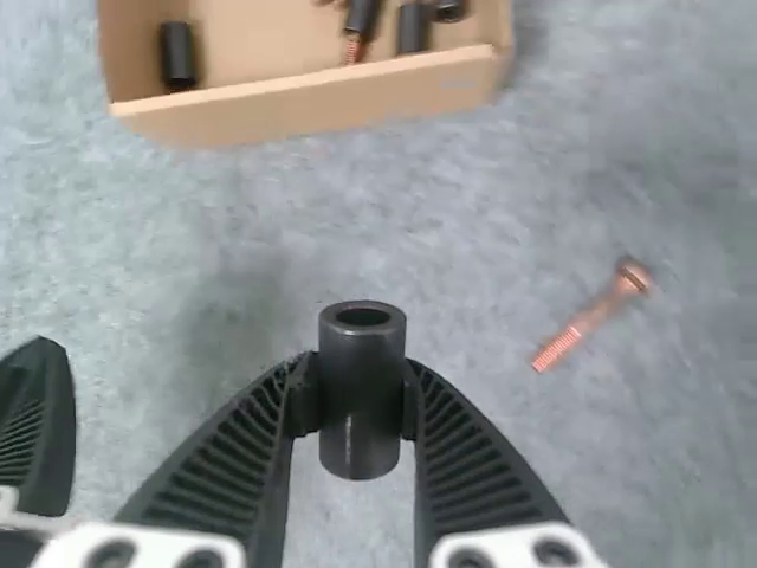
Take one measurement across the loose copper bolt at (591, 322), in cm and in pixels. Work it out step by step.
True size ~ 7.4 cm
Edge pixels: (546, 371), (644, 265)
Size in the image = sqrt((644 - 546)**2 + (371 - 265)**2) = 144 px
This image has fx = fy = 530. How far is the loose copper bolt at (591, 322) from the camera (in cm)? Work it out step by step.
Depth = focal length * true size / size in the image = 530 * 7.4 / 144 = 27.2 cm
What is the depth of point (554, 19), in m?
0.29
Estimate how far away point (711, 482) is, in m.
0.27
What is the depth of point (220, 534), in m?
0.08
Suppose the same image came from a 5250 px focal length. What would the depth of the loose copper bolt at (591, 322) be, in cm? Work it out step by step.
Depth = focal length * true size / size in the image = 5250 * 7.4 / 144 = 269.8 cm
